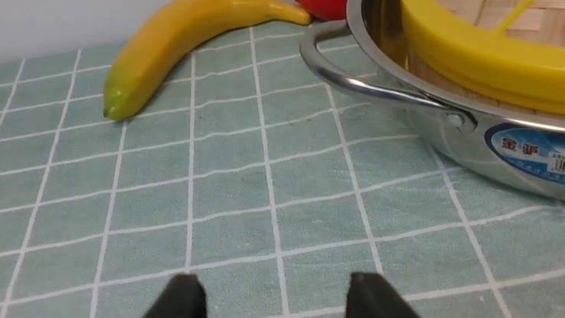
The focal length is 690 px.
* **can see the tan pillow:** no
* **farther from viewpoint the pot at column 533, row 163 vs the point at column 31, row 129:** the point at column 31, row 129
